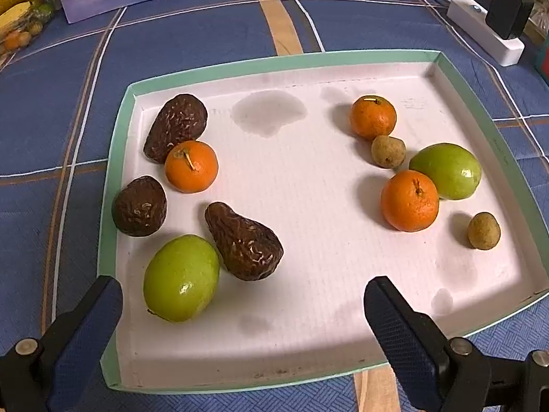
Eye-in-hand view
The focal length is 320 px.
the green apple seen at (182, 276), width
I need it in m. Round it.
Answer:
Approximately 0.04 metres.
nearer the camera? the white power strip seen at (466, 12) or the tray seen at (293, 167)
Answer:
Should be the tray.
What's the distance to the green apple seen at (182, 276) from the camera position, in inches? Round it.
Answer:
The camera is 6 inches from the green apple seen at (182, 276).
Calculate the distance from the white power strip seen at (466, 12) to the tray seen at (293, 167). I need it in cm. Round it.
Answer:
I'd say 35 centimetres.
